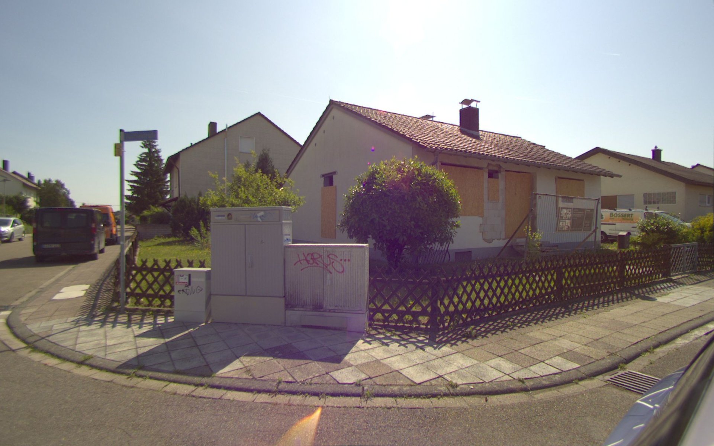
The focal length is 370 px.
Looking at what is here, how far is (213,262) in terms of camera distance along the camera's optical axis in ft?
17.3

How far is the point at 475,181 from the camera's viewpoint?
491 inches

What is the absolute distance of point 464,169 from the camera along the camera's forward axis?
39.8ft

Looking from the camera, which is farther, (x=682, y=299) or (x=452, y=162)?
(x=452, y=162)

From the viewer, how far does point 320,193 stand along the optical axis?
16.0 meters

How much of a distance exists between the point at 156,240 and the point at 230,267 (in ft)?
60.9

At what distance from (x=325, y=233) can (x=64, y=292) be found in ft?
30.6

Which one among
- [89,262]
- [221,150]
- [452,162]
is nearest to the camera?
[452,162]

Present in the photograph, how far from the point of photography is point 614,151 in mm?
26175

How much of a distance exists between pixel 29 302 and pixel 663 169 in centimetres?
3141

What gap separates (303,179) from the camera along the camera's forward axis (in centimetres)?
1749

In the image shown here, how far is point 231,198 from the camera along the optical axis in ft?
30.1

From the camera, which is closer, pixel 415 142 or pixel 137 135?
pixel 137 135

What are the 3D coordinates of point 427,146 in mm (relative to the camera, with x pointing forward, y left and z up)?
(10315, -2114, 1949)

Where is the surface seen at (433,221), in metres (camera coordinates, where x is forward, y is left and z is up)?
(7.72, -1.70, -0.06)

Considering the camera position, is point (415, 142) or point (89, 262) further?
point (89, 262)

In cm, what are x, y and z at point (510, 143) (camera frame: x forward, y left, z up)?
(1668, -713, 328)

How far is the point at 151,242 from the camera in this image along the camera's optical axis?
2017 cm

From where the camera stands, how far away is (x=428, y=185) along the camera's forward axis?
7.96 metres

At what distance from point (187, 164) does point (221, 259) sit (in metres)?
26.1

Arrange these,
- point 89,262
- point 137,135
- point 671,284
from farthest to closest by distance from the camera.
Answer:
1. point 89,262
2. point 671,284
3. point 137,135

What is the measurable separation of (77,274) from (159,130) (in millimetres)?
7203

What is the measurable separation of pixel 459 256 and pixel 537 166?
215 inches
